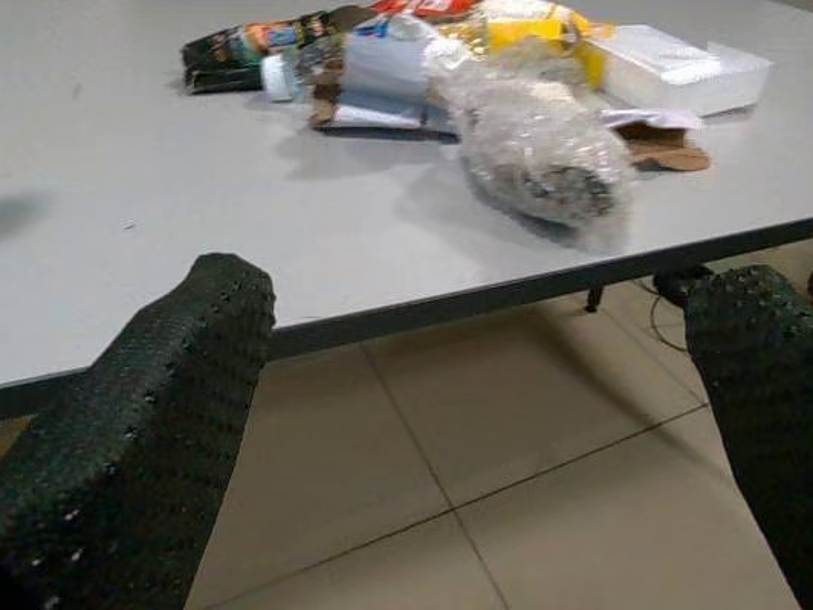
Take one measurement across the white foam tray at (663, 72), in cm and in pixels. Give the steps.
True span ≈ 12.2 cm
Endpoints: (606, 57), (758, 97)
Span in the image = sqrt((758 - 606)^2 + (97 - 57)^2) = 157 px
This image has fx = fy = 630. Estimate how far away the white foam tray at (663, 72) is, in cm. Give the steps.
Depth = focal length * true span / span in the image = 630 * 12.2 / 157 = 49.0 cm
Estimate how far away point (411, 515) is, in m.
0.92
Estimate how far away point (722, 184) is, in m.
0.37
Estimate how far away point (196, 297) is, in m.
0.08
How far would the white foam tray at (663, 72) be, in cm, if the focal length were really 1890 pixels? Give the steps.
Depth = focal length * true span / span in the image = 1890 * 12.2 / 157 = 146.9 cm
